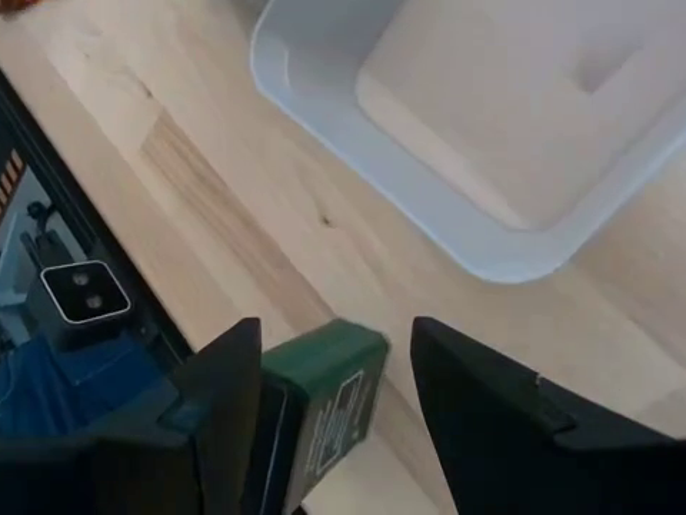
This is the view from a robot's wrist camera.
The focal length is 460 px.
real distance the spot at x=279, y=298 to the dark cube box located at x=323, y=401: 0.091 metres
farther target (the dark cube box located at x=323, y=401, the spot at x=466, y=293): the spot at x=466, y=293
Distance (the spot at x=530, y=52, the spot at x=149, y=50): 0.216 metres
